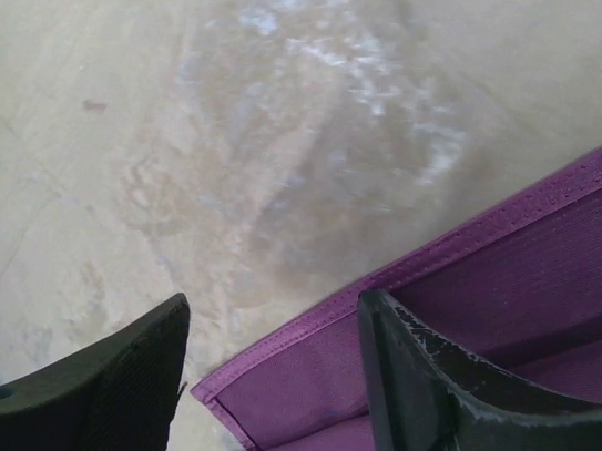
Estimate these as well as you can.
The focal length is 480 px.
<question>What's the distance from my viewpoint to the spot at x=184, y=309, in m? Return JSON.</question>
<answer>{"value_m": 0.132}</answer>
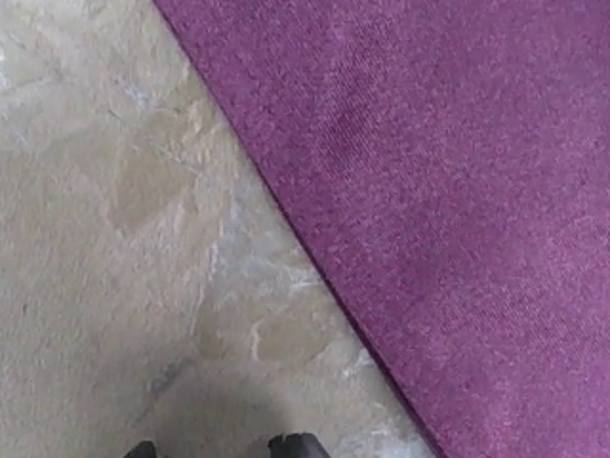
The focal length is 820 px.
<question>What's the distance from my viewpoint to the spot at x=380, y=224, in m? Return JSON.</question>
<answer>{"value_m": 0.146}</answer>
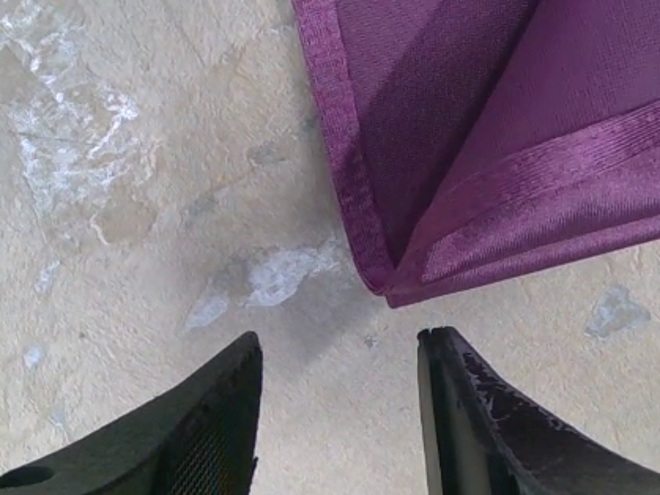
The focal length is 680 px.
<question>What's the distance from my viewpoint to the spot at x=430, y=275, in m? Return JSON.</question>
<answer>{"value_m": 0.152}</answer>
